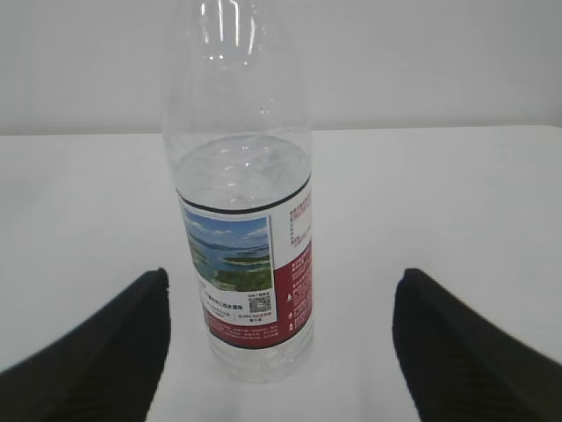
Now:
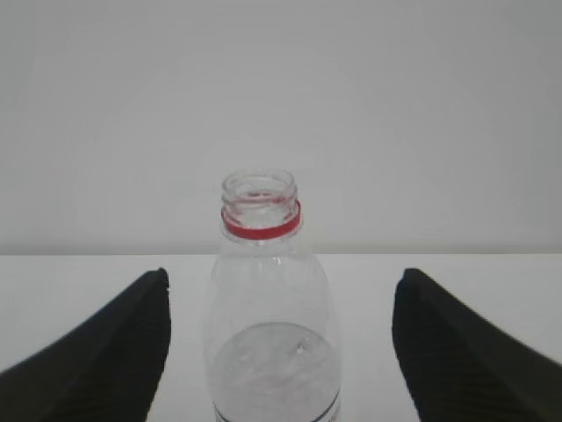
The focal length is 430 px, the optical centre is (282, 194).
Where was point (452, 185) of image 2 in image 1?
[440, 50]
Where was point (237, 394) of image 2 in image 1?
[202, 177]
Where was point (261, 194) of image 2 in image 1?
out of view
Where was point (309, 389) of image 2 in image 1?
[278, 172]
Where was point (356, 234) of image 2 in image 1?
[339, 108]
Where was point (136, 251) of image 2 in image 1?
[109, 131]
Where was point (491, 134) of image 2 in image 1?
out of view
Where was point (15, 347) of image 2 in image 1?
out of view
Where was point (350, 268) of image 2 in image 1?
[332, 141]
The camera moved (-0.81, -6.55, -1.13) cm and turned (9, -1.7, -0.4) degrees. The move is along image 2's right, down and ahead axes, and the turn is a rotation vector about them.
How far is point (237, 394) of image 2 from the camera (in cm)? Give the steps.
Same point in image 1: (202, 177)
Lens distortion: small
Without the rotation = (202, 177) rotated by (-9, 1.7, 0.4) degrees = (215, 244)
Parallax in y = 244 - 394 = -150 px
Pixels from centre = 244 - 194 = 50 px
Depth = (focal length * move down - pixels from centre * move ahead) / parallax = (430 * (-6.55) - 50 * (-1.13)) / (-150) = (-2816.5 - (-56.5)) / (-150) = -2760 / (-150) = 18.4 cm
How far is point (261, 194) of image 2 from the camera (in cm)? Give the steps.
Same point in image 1: out of view, so can't triangulate
Estimated depth ~ 17.9 cm
